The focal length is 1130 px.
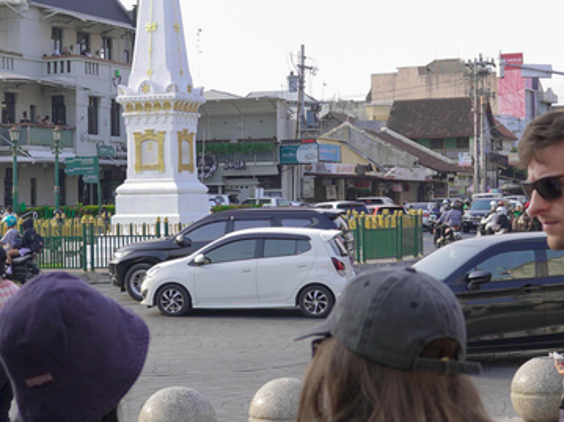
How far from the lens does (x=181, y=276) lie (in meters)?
19.0

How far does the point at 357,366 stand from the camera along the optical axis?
1916mm

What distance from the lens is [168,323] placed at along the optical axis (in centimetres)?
1812

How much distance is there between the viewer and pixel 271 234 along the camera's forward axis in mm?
18764

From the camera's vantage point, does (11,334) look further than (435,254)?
No

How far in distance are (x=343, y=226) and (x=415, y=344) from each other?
22.5 meters

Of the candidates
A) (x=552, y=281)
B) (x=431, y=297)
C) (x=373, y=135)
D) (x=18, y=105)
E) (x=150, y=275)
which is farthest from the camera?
(x=373, y=135)

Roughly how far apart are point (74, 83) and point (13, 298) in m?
52.5

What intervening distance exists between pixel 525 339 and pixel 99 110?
45020 millimetres

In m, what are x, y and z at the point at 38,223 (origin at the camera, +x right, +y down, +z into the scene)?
(-5.93, 0.30, 27.26)

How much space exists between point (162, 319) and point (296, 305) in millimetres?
2246

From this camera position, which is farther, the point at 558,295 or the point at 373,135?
the point at 373,135

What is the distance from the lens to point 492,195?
5742 centimetres

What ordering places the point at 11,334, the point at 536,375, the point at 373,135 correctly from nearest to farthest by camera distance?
the point at 11,334 → the point at 536,375 → the point at 373,135

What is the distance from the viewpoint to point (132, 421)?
9951 millimetres

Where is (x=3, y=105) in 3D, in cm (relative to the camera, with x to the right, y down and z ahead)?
(-1281, -487, 5148)

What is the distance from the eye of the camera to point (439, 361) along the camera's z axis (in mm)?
1894

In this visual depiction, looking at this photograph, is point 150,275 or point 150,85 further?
point 150,85

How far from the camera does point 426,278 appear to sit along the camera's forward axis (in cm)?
205

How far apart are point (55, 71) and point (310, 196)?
20155mm

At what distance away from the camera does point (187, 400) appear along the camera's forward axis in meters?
8.18

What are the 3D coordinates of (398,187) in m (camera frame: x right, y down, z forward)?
(7.83, -1.59, 77.63)

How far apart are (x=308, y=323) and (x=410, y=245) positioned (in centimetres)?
1587
